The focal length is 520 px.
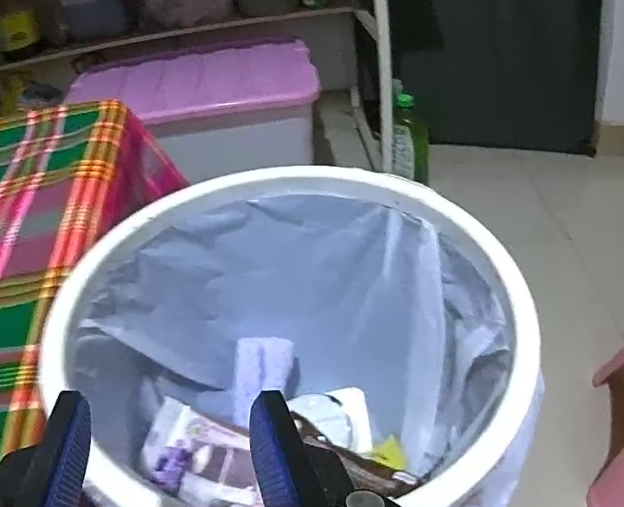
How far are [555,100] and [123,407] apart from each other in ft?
4.43

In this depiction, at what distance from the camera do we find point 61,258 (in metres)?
0.29

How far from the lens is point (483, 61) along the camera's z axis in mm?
1209

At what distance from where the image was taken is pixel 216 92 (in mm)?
930

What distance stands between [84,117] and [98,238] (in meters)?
0.19

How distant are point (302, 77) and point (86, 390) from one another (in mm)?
831

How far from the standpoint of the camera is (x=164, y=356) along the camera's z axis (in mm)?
313

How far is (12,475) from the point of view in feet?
0.25

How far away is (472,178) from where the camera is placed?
1.25 meters

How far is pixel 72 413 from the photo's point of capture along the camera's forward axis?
99 millimetres

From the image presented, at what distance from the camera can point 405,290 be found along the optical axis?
326 millimetres

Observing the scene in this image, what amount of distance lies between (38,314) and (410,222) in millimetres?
225

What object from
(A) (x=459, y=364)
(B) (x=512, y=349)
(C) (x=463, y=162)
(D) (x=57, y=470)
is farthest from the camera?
(C) (x=463, y=162)

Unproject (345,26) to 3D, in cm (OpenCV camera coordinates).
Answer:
(11.7, -59.0, 128.2)

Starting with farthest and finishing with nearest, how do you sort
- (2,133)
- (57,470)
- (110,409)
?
(2,133) → (110,409) → (57,470)

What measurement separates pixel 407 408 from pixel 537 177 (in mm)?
1101

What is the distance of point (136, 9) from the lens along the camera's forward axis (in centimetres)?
111.3

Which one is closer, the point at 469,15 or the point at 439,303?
the point at 439,303

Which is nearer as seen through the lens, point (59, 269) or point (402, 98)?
point (59, 269)

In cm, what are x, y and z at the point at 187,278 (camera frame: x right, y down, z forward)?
(-8.1, 1.6, 33.0)

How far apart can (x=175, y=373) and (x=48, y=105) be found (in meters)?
1.15

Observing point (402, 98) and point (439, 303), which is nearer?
point (439, 303)

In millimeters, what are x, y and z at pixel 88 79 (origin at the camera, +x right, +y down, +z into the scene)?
(-491, -409, 1065)
